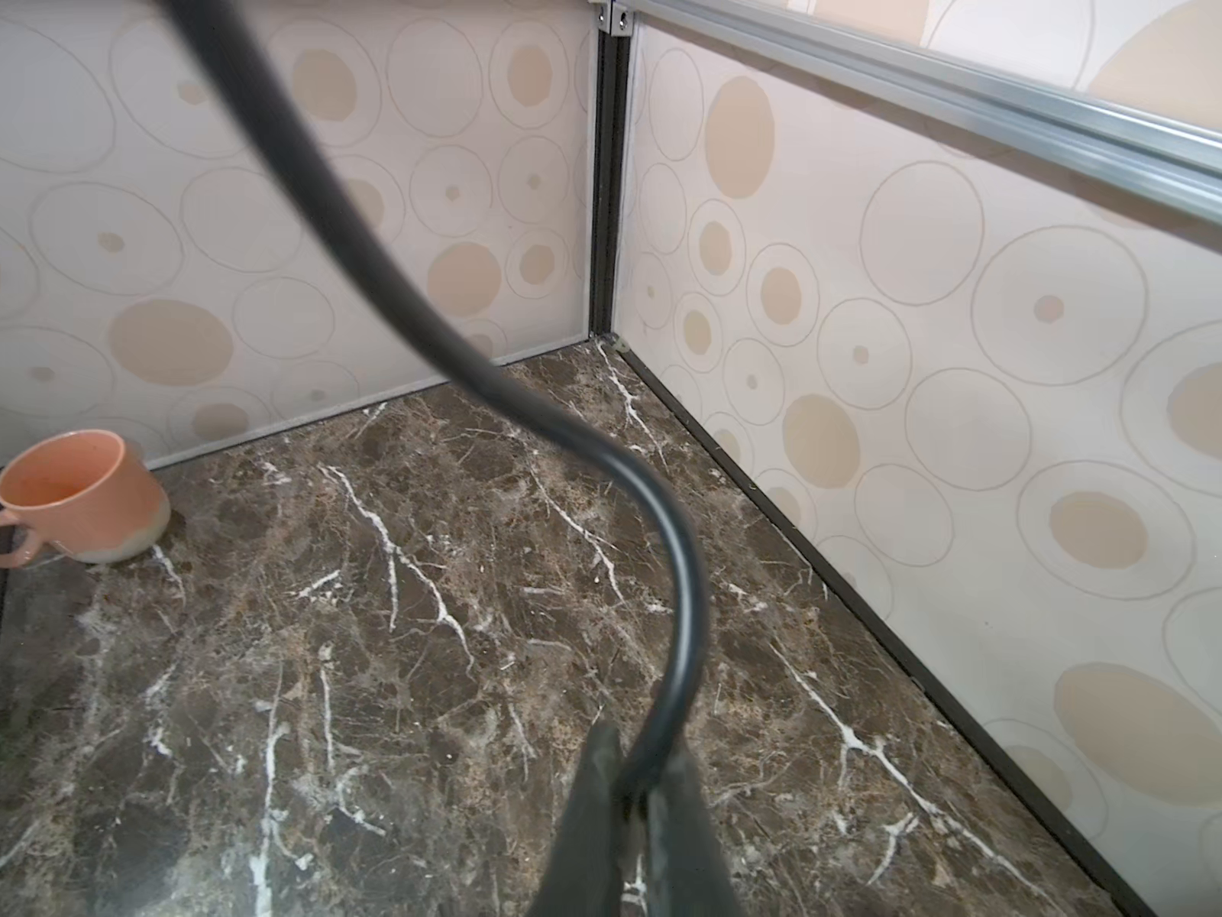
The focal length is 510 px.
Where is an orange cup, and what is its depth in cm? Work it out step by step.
Pixel: (63, 469)
Edges: (59, 436), (65, 554)
Size in the image = sqrt((65 - 59)^2 + (554 - 436)^2) = 118 px
Physical size: about 10.3 cm
Depth = focal length * physical size / size in the image = 510 * 10.3 / 118 = 44.5 cm
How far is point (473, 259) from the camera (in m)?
0.71
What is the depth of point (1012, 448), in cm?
41.3
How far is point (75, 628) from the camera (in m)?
0.46
